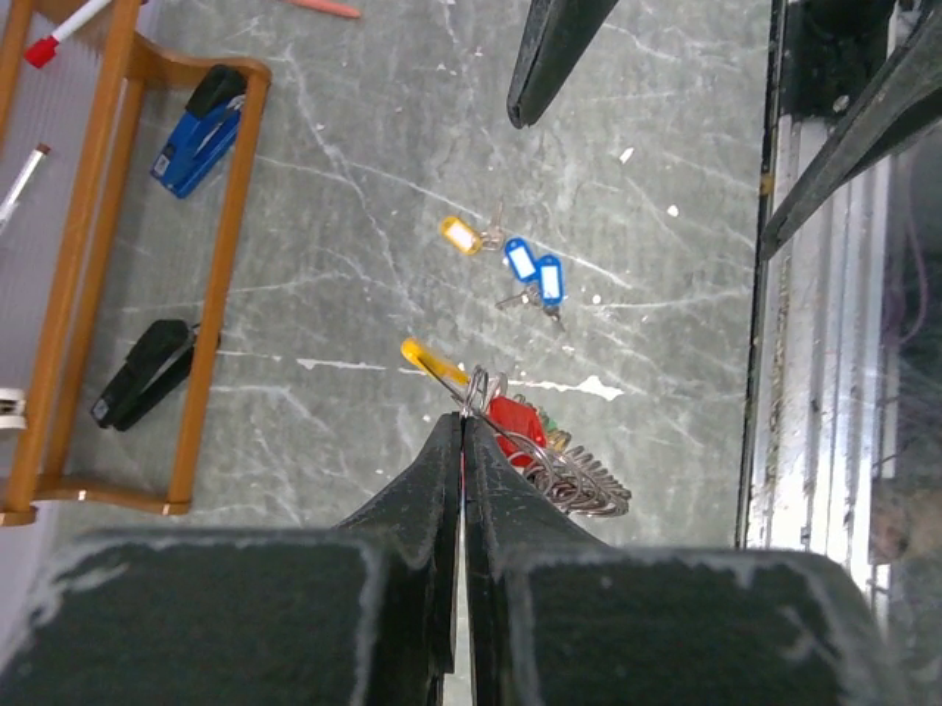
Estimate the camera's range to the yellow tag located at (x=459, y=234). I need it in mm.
572 mm
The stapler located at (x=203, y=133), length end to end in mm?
150 mm
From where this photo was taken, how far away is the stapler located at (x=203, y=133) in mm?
623 mm
